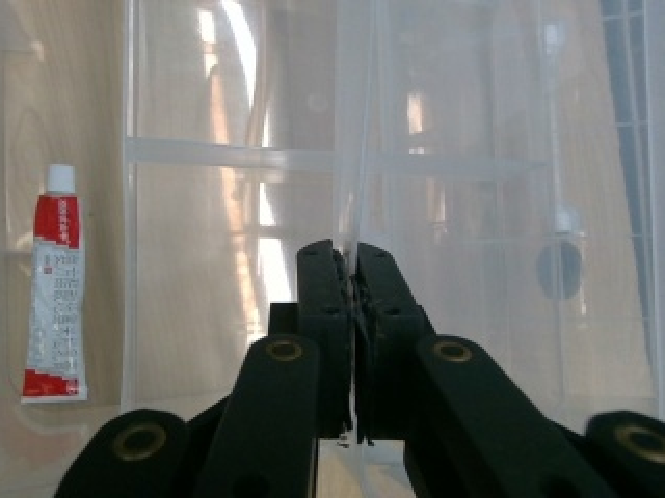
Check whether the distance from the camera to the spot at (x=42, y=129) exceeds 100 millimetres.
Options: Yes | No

Yes

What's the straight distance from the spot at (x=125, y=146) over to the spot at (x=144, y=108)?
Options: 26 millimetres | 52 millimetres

26 millimetres

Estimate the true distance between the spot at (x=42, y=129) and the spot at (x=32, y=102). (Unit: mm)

17 millimetres

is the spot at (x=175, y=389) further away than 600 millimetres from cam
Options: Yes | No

No

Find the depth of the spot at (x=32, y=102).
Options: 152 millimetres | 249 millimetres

249 millimetres

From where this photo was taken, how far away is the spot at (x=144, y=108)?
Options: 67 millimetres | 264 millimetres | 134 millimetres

264 millimetres

